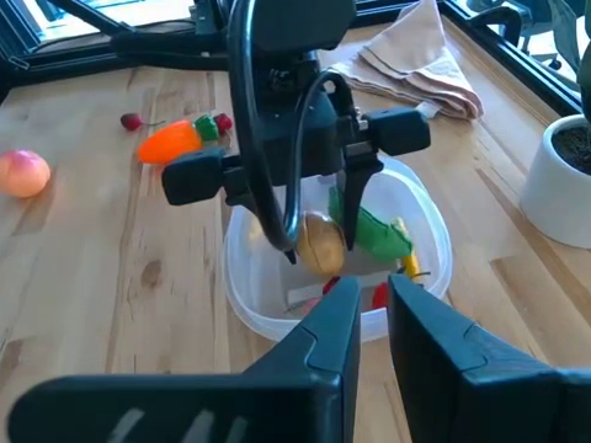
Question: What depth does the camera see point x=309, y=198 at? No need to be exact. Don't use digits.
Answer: thirty-eight centimetres

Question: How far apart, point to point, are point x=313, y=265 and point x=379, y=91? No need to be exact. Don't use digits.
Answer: thirty-four centimetres

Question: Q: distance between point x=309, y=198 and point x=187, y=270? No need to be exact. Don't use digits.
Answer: thirteen centimetres

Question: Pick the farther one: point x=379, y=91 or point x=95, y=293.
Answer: point x=379, y=91

